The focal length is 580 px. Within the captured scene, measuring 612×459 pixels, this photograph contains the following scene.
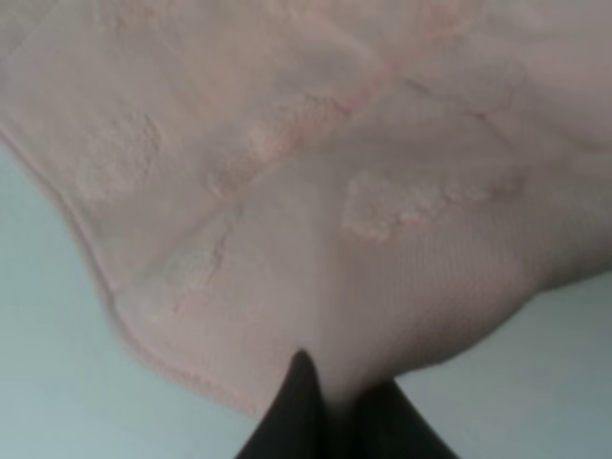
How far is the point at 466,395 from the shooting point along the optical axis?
20.2cm

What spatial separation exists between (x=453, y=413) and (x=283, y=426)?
12.9 cm

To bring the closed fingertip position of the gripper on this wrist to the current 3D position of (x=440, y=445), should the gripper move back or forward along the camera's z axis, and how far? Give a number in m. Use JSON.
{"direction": "back", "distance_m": 0.038}

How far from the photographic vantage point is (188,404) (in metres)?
0.214

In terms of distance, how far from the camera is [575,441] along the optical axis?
0.199 m

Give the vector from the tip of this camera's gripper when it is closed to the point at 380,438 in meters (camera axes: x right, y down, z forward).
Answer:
(0.007, 0.001, -0.035)

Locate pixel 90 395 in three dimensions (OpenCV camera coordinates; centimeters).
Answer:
(-8.2, 6.0, 21.7)

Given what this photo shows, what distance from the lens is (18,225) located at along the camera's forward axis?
0.224 meters

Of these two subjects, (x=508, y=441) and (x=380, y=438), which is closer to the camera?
(x=380, y=438)

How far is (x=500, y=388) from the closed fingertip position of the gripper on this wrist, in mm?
103

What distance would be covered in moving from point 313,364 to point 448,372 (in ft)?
0.352

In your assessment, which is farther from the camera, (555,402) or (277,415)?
(555,402)

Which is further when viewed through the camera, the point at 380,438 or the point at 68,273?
the point at 68,273

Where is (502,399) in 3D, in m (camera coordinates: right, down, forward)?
(0.066, 0.057, 0.202)

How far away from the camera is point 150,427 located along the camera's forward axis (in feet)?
0.705

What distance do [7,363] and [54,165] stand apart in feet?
0.253

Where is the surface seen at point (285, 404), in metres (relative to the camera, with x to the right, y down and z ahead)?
(-0.004, 0.028, 0.096)

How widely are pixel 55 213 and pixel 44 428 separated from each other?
0.080 m

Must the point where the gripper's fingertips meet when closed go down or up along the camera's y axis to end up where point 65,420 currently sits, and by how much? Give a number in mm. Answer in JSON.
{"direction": "down", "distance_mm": 39}

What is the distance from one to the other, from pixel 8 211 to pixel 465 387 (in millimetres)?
182

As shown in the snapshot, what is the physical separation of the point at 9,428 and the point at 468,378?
0.169 m

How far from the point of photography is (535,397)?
201 millimetres

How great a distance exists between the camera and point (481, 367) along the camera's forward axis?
0.203 meters

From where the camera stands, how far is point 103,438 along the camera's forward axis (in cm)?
21.5

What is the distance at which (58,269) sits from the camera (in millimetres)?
222
